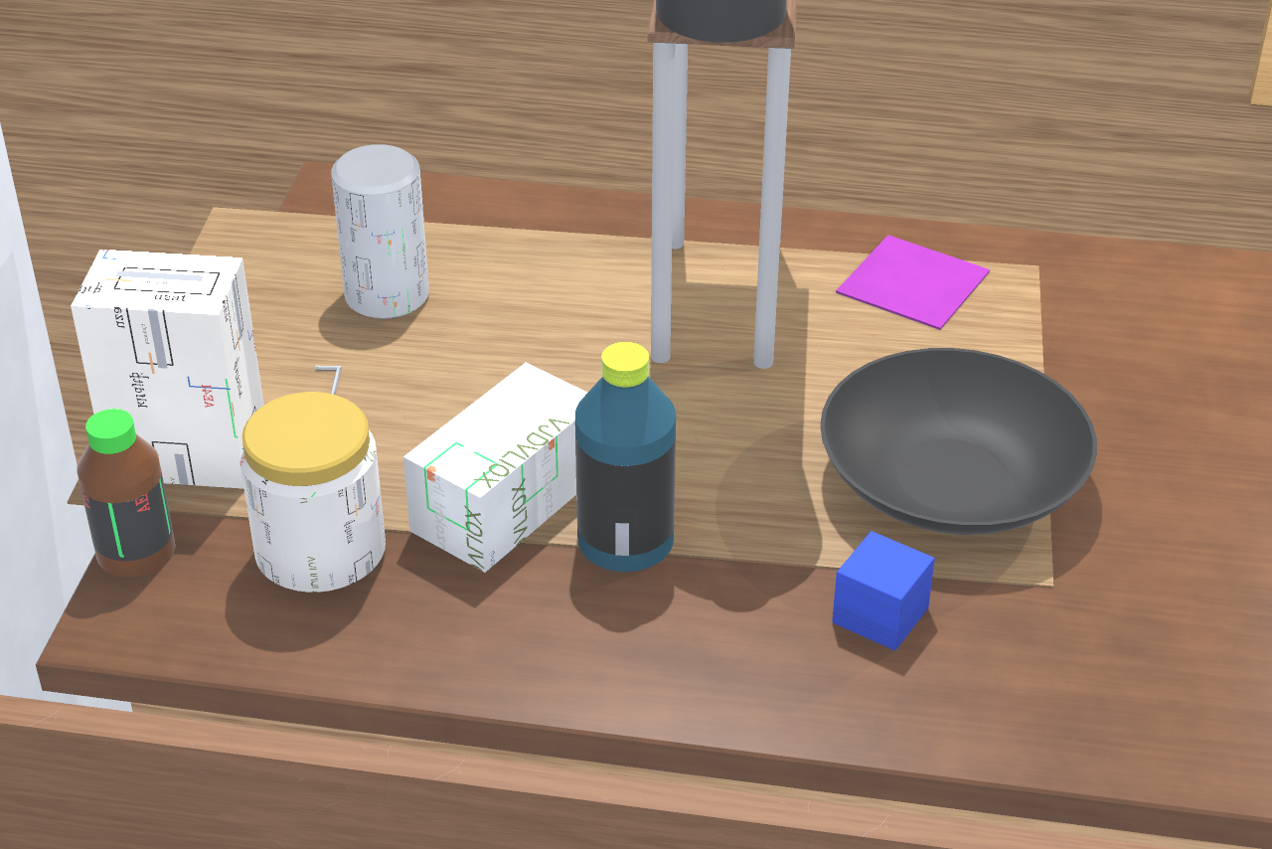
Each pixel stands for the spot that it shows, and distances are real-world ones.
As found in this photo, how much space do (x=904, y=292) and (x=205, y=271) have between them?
55.5cm

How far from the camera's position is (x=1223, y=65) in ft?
11.610

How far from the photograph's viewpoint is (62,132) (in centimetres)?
336.7

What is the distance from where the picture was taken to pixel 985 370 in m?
1.515

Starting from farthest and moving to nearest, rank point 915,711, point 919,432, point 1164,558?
point 919,432, point 1164,558, point 915,711

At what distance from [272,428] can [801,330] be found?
453mm

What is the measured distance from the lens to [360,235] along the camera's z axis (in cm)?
156.3

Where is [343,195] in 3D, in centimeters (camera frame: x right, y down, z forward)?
(-21.7, -17.0, 154.8)

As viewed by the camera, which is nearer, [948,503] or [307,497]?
[307,497]

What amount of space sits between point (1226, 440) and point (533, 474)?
1.670ft

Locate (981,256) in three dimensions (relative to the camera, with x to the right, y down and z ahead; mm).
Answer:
(279, -135, 1685)

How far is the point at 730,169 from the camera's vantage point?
3287 mm

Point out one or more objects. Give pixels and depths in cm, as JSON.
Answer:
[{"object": "bottle", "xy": [625, 464], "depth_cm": 134.0}, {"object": "bowl", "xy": [958, 439], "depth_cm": 150.0}]

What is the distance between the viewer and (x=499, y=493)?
4.504 ft

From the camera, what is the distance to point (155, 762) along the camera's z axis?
45.61 inches

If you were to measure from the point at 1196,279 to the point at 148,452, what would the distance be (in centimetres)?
83.2

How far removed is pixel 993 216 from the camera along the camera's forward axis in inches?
125.53

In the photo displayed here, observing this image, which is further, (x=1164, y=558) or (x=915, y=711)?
(x=1164, y=558)
